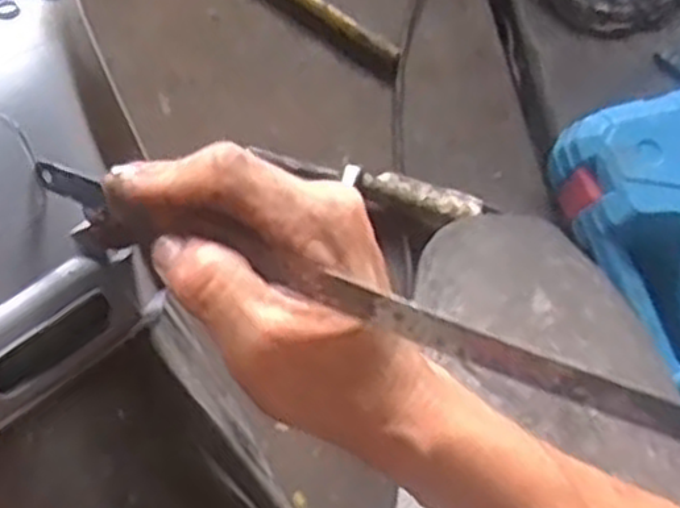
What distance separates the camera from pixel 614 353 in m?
0.54

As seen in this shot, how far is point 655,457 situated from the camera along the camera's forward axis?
50.6 cm

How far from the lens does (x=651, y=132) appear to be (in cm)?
69.8

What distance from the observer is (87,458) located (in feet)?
1.11

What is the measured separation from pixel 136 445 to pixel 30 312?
0.215 ft

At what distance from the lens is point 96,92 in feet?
1.17

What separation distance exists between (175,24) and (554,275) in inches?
14.39

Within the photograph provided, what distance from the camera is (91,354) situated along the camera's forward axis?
351 millimetres

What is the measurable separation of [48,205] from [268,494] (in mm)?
157

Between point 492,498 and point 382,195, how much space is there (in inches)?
15.82

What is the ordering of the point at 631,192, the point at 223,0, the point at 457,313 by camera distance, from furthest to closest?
the point at 223,0, the point at 631,192, the point at 457,313

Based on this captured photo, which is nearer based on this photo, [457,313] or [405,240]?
[457,313]

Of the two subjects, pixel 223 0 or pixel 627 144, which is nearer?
pixel 627 144

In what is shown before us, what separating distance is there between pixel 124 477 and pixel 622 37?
608 mm

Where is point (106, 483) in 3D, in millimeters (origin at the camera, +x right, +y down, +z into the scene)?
(-86, 84, 340)

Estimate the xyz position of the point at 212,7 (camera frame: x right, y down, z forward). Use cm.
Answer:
(-10.5, -20.4, 76.3)

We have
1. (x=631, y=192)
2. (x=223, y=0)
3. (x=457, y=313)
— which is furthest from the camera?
(x=223, y=0)

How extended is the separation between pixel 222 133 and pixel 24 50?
398mm

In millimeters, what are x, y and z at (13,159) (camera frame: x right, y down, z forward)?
(-118, -34, 327)

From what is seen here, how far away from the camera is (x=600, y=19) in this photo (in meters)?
0.80

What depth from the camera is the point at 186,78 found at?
29.25 inches

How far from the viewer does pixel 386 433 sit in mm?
321

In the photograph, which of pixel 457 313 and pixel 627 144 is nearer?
pixel 457 313
